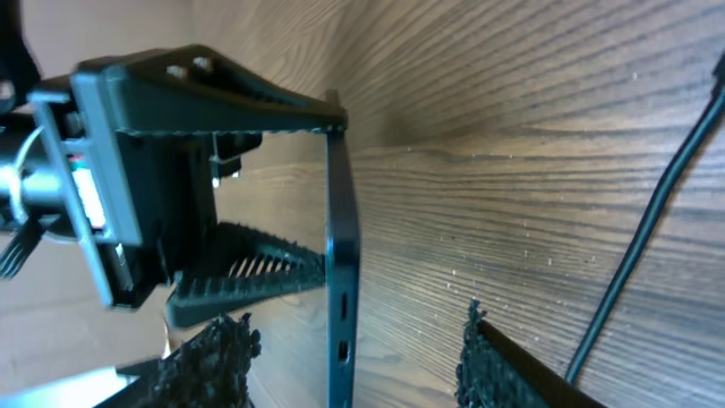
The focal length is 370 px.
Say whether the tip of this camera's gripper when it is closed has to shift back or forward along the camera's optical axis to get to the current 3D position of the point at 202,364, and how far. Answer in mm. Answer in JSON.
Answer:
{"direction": "back", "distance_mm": 27}

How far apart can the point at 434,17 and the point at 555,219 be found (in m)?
0.14

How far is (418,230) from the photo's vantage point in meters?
0.26

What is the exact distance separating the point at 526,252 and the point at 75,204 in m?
0.20

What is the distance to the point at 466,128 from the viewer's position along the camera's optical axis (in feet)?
0.70

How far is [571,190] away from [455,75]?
0.309 feet

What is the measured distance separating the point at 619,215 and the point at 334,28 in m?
0.26

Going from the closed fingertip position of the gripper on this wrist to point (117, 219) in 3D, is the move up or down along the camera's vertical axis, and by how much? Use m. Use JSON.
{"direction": "up", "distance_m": 0.028}

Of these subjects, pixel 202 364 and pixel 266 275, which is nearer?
pixel 202 364

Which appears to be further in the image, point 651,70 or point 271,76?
point 271,76

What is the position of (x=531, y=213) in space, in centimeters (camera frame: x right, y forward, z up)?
(8.8, 18.6, -0.6)

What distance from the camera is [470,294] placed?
224 mm

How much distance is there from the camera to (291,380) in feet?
1.61

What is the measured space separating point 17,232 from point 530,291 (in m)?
0.24

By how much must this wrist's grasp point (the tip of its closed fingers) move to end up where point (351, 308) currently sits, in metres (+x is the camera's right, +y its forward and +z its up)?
(-0.002, 0.001, 0.007)

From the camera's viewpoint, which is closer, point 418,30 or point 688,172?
point 688,172

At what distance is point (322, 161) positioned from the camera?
0.36m

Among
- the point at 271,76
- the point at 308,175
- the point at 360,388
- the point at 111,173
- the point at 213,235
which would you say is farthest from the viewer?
the point at 271,76

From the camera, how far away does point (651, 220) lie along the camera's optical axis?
143 mm

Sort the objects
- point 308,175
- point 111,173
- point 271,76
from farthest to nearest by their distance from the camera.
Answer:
point 271,76
point 308,175
point 111,173

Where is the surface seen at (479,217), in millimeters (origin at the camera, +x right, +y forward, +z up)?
(70, 213, -9)

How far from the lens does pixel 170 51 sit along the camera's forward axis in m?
0.14

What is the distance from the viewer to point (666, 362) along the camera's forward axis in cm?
14.5

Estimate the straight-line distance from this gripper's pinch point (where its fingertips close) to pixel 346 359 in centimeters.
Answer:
1.4

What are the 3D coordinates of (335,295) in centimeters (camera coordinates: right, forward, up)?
(-0.6, 9.2, -2.3)

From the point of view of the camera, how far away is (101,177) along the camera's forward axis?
128 mm

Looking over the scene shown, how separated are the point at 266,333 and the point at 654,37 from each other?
0.56m
